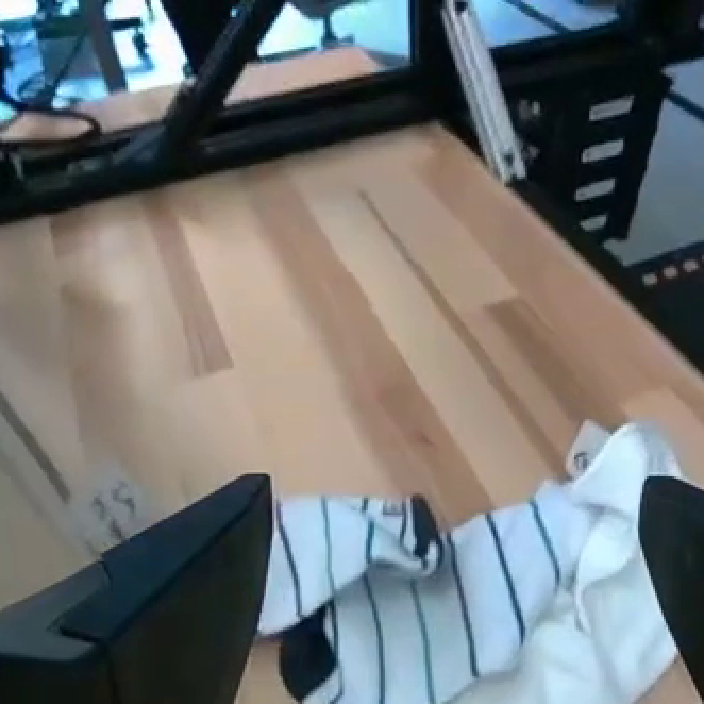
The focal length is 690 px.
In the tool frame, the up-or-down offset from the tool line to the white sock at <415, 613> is 0.123 metres down.
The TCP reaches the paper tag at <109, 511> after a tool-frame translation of 0.145 metres to the left, 0.110 metres down and 0.190 metres forward.
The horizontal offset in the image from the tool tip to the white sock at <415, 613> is 0.001 metres to the left.
